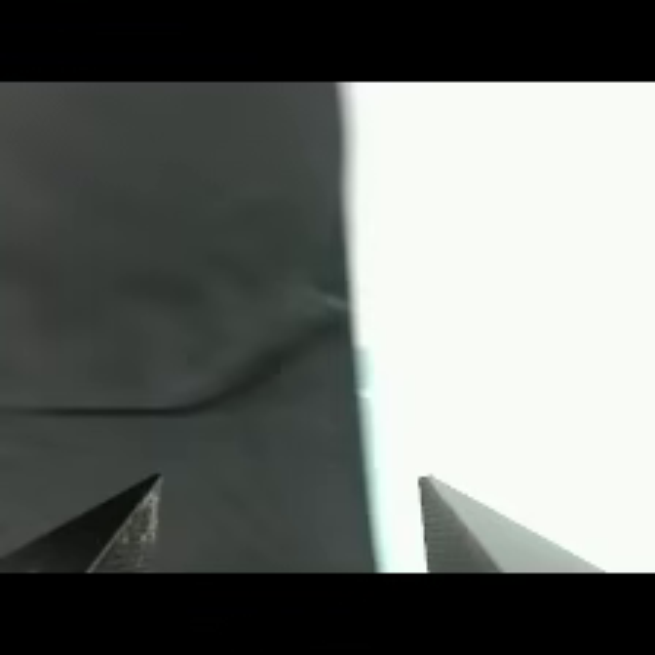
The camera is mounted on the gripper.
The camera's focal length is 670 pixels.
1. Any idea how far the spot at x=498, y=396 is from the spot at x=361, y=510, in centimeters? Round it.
9 cm
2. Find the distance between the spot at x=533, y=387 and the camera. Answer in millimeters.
248 mm
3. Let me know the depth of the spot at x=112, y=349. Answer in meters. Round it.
0.30 m
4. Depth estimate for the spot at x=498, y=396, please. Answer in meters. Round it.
0.26 m
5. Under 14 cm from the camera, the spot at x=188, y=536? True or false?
false
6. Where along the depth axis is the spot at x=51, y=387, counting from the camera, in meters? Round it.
0.31 m
